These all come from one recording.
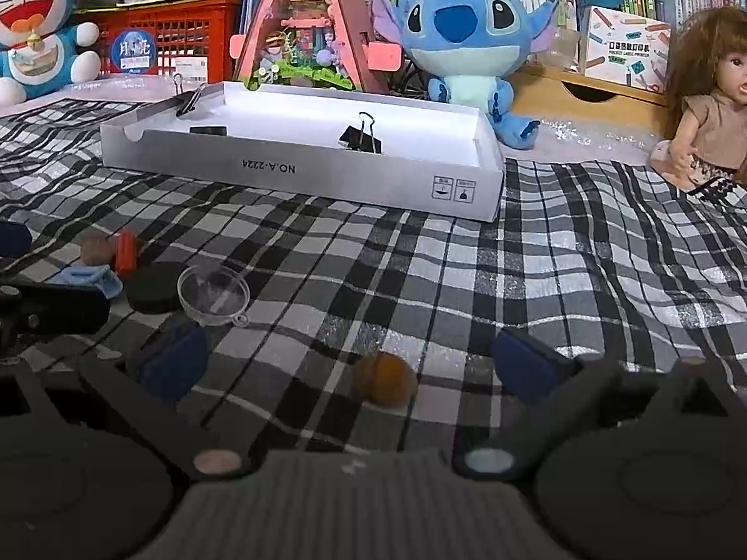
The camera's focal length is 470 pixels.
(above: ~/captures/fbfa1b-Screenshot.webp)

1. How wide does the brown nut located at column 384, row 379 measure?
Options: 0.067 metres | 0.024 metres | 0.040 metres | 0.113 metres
0.024 metres
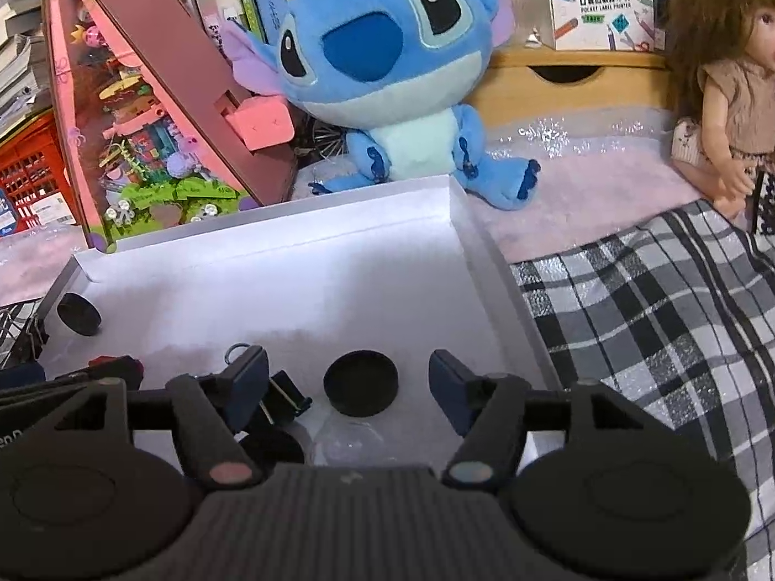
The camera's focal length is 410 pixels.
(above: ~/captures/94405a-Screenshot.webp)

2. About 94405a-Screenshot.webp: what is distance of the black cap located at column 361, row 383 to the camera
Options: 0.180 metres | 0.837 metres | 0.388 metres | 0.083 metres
0.180 metres
